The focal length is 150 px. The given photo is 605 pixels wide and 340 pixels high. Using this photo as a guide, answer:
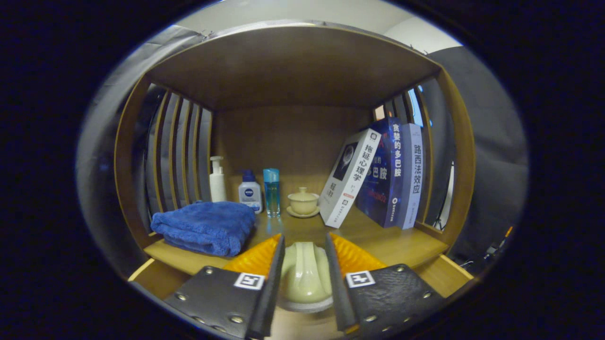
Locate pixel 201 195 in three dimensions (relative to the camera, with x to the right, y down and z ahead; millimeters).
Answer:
(-287, 59, 351)

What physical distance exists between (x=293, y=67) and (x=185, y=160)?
0.331 metres

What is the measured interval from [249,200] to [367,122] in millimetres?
452

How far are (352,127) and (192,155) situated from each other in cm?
47.8

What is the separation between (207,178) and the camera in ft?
1.276

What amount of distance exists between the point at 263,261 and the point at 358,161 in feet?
0.869

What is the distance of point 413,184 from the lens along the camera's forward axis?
250 millimetres

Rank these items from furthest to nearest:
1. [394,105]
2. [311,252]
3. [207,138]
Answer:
[207,138] > [394,105] > [311,252]

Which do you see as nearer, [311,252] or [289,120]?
[311,252]

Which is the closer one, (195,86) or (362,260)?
(362,260)

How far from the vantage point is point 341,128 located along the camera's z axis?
0.453 metres

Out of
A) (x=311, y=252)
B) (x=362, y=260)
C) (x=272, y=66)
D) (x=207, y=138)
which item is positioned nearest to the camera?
(x=362, y=260)

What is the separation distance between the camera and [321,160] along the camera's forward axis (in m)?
0.458

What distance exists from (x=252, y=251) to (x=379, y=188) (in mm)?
298

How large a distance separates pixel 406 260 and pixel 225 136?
1.851ft

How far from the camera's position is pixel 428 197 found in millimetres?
232

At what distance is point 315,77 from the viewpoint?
26.4 cm

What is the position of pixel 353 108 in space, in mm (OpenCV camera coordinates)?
(154, -253, 441)

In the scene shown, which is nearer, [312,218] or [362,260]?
[362,260]

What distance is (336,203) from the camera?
30.1 cm

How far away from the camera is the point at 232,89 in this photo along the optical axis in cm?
27.9

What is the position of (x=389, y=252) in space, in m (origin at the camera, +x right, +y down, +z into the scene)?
(0.136, 0.142, 0.196)

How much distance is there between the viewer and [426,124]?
0.222 meters
